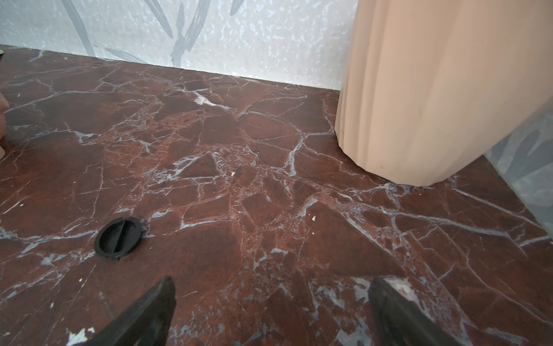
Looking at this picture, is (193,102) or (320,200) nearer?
(320,200)

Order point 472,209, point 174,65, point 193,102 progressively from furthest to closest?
point 174,65, point 193,102, point 472,209

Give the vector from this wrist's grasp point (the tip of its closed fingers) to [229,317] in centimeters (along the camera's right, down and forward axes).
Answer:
(-3.1, 4.8, 4.8)

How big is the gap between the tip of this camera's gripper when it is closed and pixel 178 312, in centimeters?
9.4

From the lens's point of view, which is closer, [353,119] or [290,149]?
[353,119]

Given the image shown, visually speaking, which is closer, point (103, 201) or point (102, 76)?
point (103, 201)

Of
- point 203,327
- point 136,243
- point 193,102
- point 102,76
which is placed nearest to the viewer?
point 203,327

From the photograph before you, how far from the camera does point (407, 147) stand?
0.634 feet

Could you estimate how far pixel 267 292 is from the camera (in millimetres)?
155

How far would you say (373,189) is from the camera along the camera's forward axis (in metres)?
0.228

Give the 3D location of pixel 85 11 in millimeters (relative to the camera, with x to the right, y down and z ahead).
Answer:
(-370, -305, 388)

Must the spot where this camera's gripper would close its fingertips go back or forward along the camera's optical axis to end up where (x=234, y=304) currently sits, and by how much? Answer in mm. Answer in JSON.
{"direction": "forward", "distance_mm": 54}

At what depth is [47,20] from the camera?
411 millimetres

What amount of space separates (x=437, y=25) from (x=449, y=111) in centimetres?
6.1

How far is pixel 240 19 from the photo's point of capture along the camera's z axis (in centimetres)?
36.0

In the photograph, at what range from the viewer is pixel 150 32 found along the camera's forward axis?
1.296ft

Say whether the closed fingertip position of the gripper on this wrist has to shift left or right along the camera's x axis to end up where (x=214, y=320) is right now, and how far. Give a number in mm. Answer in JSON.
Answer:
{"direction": "left", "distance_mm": 41}

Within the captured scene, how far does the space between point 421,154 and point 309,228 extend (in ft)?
0.429

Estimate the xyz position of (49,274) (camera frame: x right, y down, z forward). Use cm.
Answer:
(-17.4, 7.4, 15.3)

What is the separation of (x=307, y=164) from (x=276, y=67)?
24.6cm

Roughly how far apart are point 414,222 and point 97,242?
300mm

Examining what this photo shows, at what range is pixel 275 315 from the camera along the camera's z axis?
145 mm

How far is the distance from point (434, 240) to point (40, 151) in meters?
0.450

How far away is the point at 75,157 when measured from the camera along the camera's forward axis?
231 mm

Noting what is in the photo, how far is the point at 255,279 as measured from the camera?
160 millimetres

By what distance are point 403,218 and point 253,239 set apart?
16.0 cm

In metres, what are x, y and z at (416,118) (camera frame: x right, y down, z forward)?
(0.130, -0.046, 0.171)
